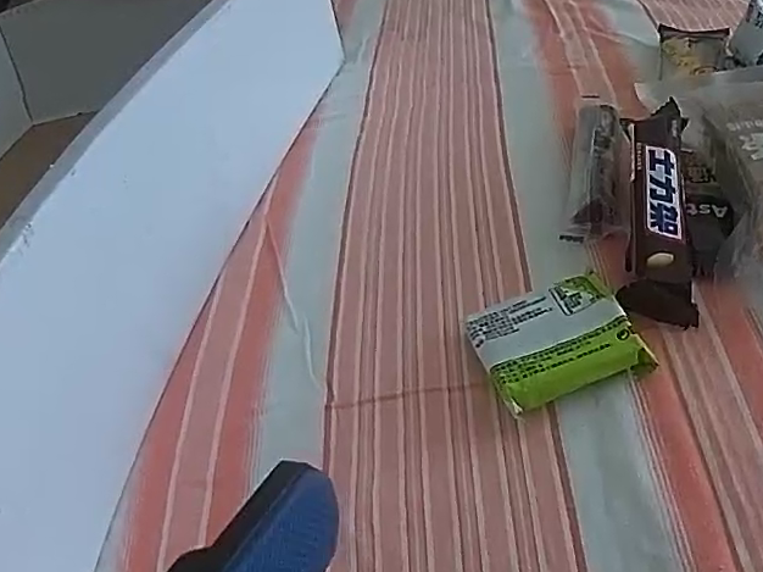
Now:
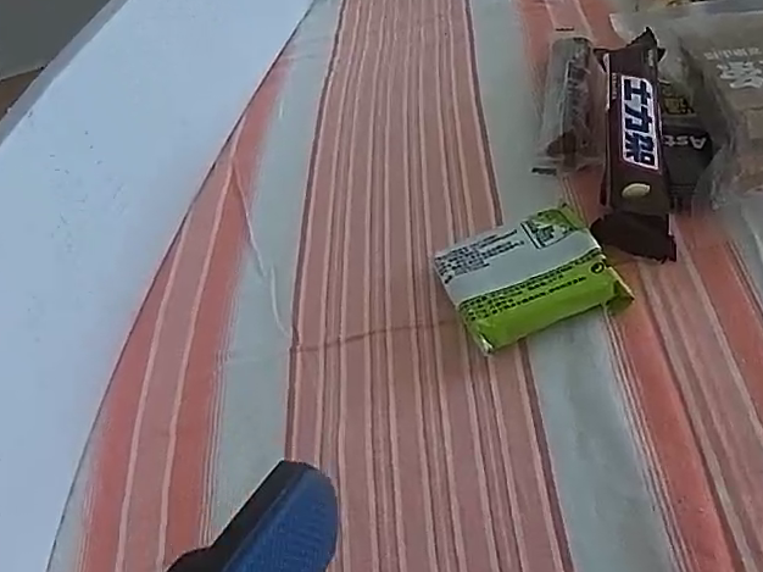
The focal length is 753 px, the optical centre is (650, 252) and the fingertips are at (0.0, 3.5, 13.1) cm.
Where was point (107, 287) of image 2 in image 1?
[144, 336]
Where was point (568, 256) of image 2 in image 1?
[595, 323]
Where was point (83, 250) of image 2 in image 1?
[122, 303]
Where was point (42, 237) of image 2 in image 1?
[83, 290]
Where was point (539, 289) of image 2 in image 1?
[567, 354]
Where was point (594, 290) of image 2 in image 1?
[619, 357]
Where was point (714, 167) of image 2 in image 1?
[736, 236]
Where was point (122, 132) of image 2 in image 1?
[161, 190]
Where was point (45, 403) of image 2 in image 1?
[84, 449]
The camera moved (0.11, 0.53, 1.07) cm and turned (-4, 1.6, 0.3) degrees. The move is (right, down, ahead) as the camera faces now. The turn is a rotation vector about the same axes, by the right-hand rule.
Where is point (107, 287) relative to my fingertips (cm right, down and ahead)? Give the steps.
Match in image 1: (144, 336)
Lens distortion: too large to triangulate
Depth: about 23.3 cm
Right of the camera: about -20.8 cm
Down from the camera: about 1.3 cm
From the fingertips = (right, down, depth) - fingertips = (-20.8, 1.3, 23.3) - (0.0, 3.5, 13.1) = (-20.8, -2.2, 10.2) cm
Between the fingers? no
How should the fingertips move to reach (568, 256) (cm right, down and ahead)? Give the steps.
Match in image 1: (595, 323)
Lens distortion: small
With the camera's turn undone = (595, 323) rotated by (4, -1.6, -0.3) degrees = (574, 271)
Shift in y = 271 - 256 = 15 px
Pixels from centre = 271 - 252 = 19 px
Depth = (focal length * move down - pixels from centre * move ahead) / shift = (753 * 0.53 - 19 * 1.07) / 15 = (399.09 - 20.33) / 15 = 378.76 / 15 = 25.3 cm
Right of the camera = (x - centre x) * depth / focal length = (568 - 650) * 25.3 / 753 = -2.8 cm
Down from the camera = (y - centre y) * depth / focal length = (256 - 252) * 25.3 / 753 = 0.1 cm
From the fingertips = (right, down, depth) - fingertips = (-2.8, 0.1, 25.3) - (0.0, 3.5, 13.1) = (-2.8, -3.4, 12.2) cm
Between the fingers? no
